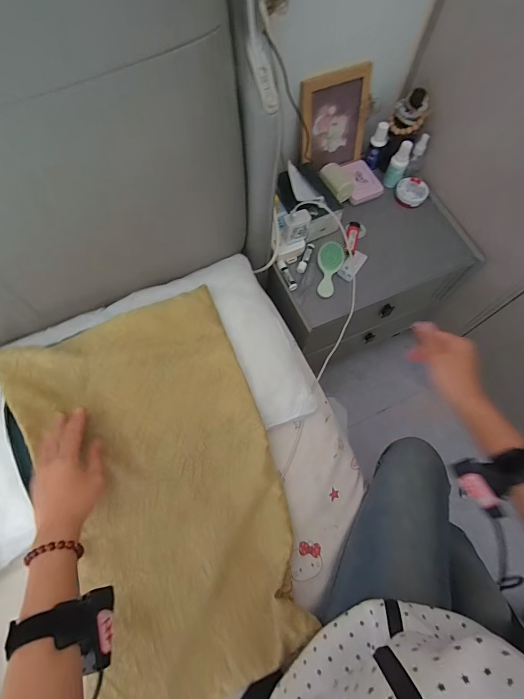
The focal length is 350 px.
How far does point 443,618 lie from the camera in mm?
400

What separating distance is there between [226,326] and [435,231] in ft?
1.826

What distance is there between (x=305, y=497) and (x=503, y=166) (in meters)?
0.766

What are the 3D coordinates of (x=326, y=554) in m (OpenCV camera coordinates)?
(0.096, 0.303, 0.520)

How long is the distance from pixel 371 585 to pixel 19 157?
65.1 centimetres

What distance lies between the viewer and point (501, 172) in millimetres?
734

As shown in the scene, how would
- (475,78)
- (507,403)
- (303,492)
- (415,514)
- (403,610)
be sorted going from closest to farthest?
(403,610)
(415,514)
(303,492)
(475,78)
(507,403)

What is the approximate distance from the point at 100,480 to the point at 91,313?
10.42 inches

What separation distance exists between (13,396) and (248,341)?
1.067ft

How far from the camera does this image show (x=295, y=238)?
0.715 m

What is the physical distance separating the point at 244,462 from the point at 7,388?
1.112ft

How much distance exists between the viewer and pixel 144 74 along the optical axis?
40.6 cm

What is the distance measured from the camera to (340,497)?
54.4 centimetres

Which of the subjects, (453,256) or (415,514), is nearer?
(415,514)

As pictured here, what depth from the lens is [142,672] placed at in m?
0.459

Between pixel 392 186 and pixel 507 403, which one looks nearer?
pixel 392 186

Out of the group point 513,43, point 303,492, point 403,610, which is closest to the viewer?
point 403,610

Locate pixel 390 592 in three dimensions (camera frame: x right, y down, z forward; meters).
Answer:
(0.151, 0.286, 0.414)

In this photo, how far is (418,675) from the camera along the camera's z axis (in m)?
0.236

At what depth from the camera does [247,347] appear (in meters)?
0.537

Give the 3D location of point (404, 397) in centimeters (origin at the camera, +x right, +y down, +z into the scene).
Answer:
(43.2, 14.6, 106.4)

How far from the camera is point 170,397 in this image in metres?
0.508

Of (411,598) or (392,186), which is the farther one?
(392,186)
